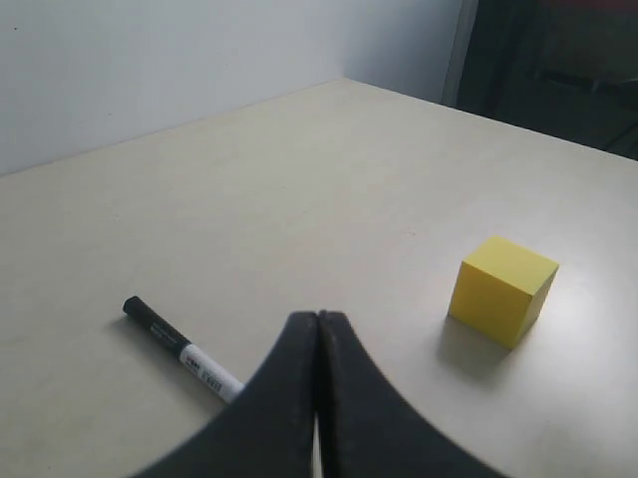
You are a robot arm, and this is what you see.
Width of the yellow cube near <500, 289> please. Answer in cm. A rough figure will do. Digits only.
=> 7
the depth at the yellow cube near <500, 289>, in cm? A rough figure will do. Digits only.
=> 38
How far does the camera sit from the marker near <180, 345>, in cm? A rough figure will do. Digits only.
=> 37
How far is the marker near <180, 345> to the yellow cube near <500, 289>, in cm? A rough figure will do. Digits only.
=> 25
